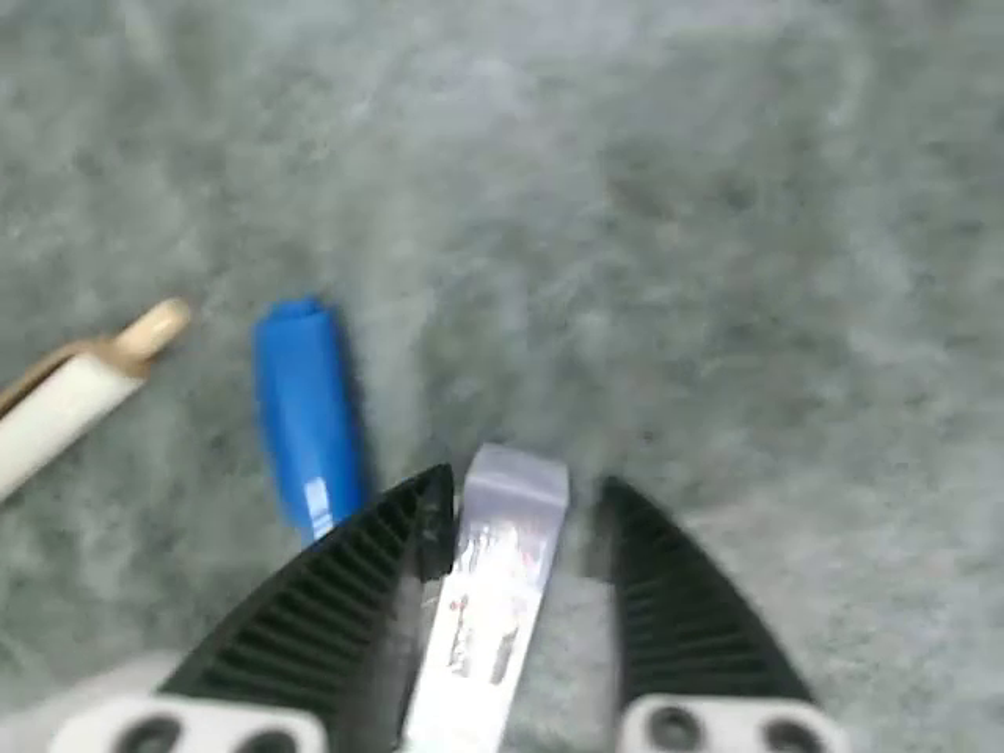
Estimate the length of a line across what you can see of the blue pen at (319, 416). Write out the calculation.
Actual size: about 1.6 cm
Edges: (263, 426), (357, 411)
Size in the image = sqrt((357 - 263)^2 + (426 - 411)^2) = 95 px
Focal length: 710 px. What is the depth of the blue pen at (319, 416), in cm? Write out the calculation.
Distance from the camera = focal length * actual size / size in the image = 710 * 1.6 / 95 = 12.0 cm
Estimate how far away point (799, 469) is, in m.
0.12
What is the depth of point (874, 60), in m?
0.10
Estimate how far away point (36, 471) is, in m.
0.13
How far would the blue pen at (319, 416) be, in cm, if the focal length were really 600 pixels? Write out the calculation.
Distance from the camera = focal length * actual size / size in the image = 600 * 1.6 / 95 = 10.1 cm
